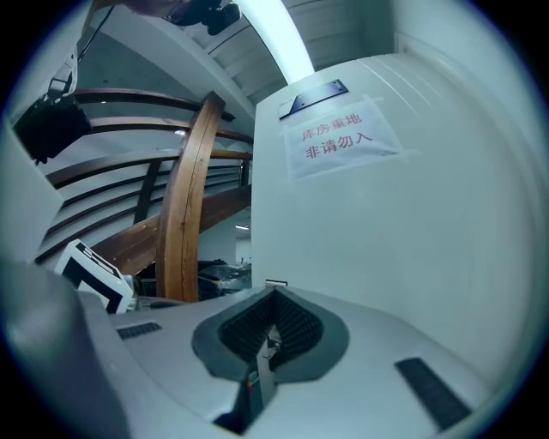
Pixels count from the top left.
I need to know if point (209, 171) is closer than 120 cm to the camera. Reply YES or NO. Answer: NO
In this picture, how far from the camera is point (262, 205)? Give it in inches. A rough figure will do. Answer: 16 in
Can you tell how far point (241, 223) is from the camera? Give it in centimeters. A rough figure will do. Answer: 278 cm
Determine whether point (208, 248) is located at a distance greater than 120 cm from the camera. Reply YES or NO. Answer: YES
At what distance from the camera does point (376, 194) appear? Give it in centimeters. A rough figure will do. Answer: 24 cm
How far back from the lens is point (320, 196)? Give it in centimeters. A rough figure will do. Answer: 31 cm
